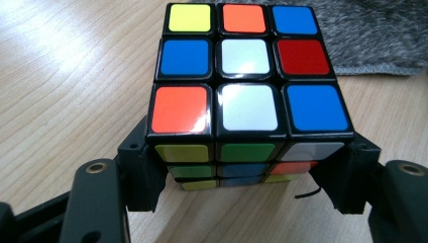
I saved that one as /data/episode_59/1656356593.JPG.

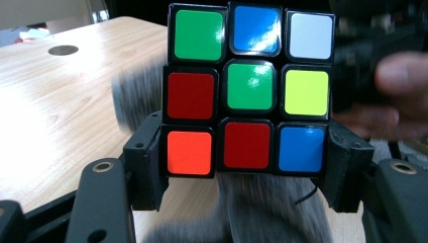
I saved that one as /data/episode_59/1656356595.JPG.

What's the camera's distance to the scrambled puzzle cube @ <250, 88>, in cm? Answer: 8.0 cm
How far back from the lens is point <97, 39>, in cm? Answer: 46.6 cm
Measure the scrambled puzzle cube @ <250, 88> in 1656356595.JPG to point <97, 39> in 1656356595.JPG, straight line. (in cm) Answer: 49.4 cm
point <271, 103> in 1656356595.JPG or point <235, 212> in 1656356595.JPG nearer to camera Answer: Point <271, 103> in 1656356595.JPG
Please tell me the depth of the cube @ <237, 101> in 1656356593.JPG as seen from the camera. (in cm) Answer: 6.0 cm
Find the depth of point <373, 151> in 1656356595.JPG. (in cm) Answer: 7.1 cm
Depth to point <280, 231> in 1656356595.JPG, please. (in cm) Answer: 17.4 cm
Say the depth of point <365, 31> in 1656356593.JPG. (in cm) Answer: 15.3 cm
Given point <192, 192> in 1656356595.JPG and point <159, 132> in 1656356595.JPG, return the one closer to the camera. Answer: Point <159, 132> in 1656356595.JPG
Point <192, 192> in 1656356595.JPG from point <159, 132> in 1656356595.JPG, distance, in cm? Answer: 13.4 cm
